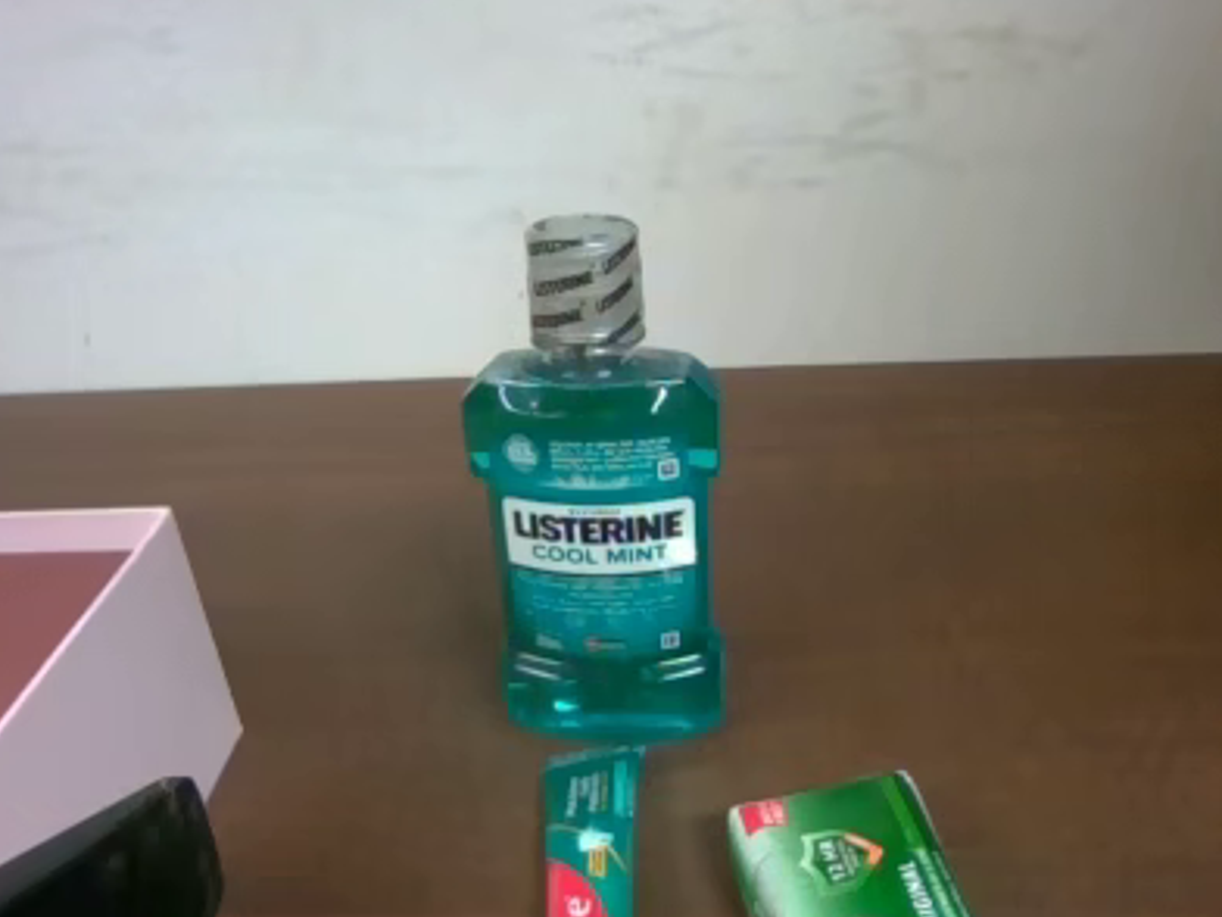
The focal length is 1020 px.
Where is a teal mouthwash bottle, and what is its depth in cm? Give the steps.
Location: (593, 407)
Edge pixels: (485, 478), (715, 475)
Size in the image = √((715 - 485)² + (478 - 475)²) = 230 px
Real size ≈ 6.8 cm
Distance = focal length · real size / size in the image = 1020 · 6.8 / 230 = 30.2 cm
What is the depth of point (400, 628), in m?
0.40
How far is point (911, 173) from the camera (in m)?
0.58
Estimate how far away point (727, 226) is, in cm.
59.4
